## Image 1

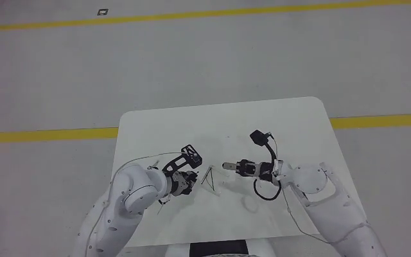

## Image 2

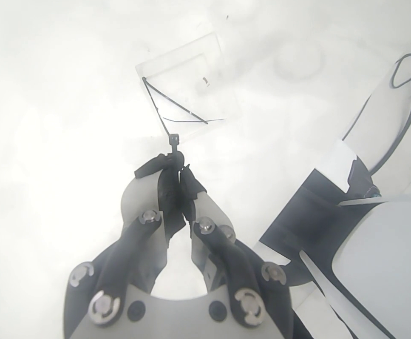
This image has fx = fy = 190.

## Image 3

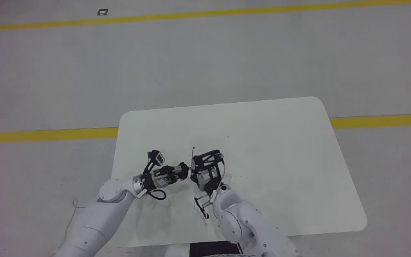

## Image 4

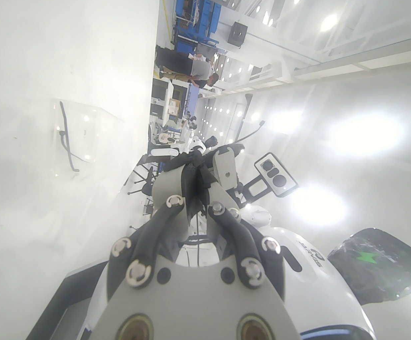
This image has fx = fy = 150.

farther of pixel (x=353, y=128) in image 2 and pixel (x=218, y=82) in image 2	pixel (x=353, y=128) in image 2
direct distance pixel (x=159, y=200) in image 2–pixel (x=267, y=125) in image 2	8.8 inches
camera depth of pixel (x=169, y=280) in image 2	11.5 inches
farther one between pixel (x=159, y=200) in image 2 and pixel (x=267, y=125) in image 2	pixel (x=267, y=125) in image 2
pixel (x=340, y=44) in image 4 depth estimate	149.3 inches
